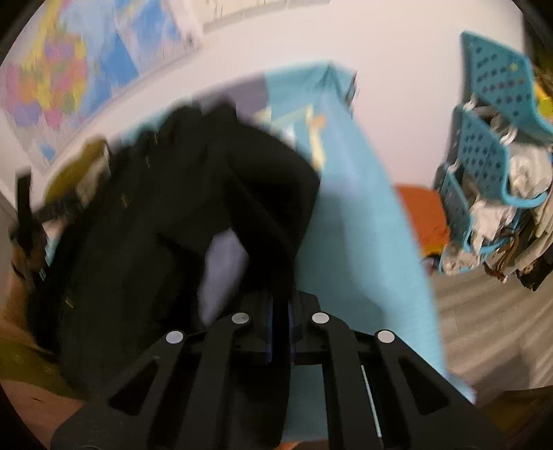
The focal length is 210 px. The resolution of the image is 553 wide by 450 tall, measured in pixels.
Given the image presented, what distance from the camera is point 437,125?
40.9 cm

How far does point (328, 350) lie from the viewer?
6.0cm

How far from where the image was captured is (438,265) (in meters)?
0.634

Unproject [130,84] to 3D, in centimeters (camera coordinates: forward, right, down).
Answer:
(33.4, -34.6, -32.4)

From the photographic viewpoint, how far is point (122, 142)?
44.3 cm

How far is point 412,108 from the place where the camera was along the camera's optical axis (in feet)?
1.270

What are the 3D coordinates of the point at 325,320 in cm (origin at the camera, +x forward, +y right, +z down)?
(7.3, 1.8, 3.7)

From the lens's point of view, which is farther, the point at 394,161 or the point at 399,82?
the point at 394,161

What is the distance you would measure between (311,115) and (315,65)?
176mm

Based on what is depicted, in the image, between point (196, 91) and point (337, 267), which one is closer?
point (337, 267)

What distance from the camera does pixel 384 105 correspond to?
398 mm

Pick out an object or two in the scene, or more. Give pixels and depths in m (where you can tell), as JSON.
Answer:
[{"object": "blue sheet", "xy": [362, 242], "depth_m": 0.146}, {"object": "black coat", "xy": [173, 225]}]

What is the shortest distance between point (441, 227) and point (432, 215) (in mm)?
47

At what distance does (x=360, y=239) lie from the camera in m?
0.148

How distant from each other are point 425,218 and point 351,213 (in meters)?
0.529

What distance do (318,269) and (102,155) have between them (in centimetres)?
62.8

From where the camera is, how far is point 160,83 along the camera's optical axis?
35.2cm
